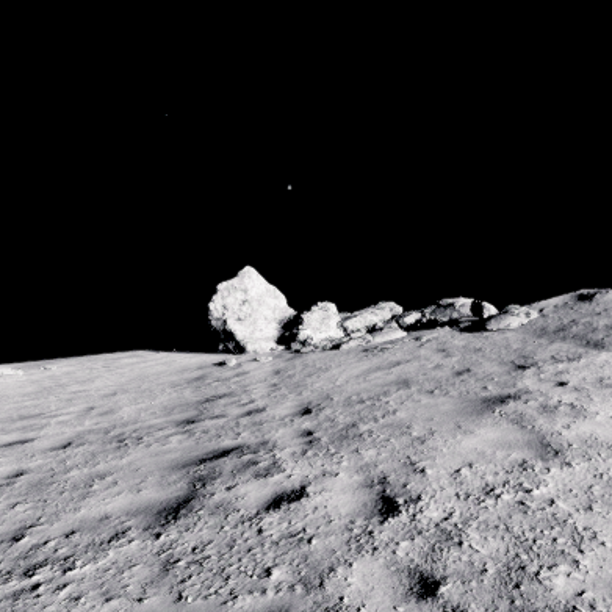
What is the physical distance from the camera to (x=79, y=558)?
399 centimetres

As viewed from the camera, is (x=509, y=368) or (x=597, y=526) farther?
(x=509, y=368)

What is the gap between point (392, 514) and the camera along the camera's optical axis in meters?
4.38

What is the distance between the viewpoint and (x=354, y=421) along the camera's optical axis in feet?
24.9

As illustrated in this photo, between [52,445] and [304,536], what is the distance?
579cm

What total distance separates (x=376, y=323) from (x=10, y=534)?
13.5m

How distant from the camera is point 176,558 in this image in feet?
12.7

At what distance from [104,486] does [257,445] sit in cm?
212

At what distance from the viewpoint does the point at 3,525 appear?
484 centimetres

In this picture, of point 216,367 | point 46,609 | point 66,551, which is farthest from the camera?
point 216,367

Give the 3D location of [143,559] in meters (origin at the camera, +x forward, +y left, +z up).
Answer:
(3.89, 1.37, -2.14)

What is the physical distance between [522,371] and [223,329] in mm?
10331

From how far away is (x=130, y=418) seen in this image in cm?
965

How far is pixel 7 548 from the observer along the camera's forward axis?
14.0ft

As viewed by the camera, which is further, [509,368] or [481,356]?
[481,356]

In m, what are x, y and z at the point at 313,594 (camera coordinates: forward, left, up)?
(3.14, -0.05, -1.94)

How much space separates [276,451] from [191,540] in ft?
8.06

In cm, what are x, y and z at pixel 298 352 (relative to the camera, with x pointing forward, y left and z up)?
(1558, 28, -158)

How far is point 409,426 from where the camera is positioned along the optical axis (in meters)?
6.93

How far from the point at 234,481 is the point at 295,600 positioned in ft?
8.48

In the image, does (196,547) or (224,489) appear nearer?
(196,547)

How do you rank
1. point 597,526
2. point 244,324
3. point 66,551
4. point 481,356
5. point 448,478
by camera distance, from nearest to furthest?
1. point 597,526
2. point 66,551
3. point 448,478
4. point 481,356
5. point 244,324

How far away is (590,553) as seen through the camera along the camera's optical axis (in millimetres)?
3424
